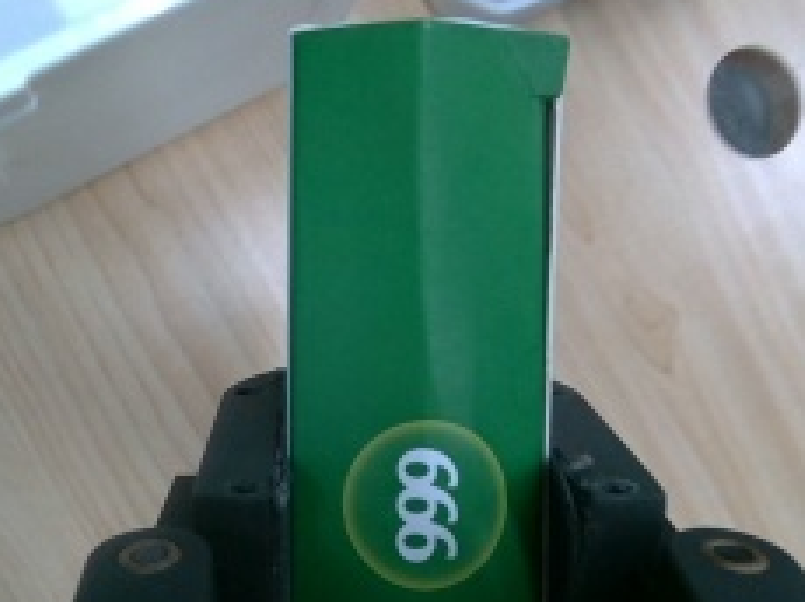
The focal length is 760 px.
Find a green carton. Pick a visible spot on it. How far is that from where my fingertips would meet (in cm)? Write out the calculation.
Where the fingertips would meet: pixel (394, 439), depth ≈ 11.2 cm
Green carton: pixel (425, 96), depth ≈ 8.2 cm
Forward = object depth − fingertip depth = 8.2 − 11.2 = -3.0 cm
Right of the fingertips ≈ 0.1 cm
Down from the fingertips ≈ -3.9 cm
Distance = √(forward² + right² + down²) = √((-3.0)² + 0.1² + (-3.9)²) = 4.9 cm
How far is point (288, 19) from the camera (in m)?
0.213
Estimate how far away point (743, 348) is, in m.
0.338
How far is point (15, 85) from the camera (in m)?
0.151
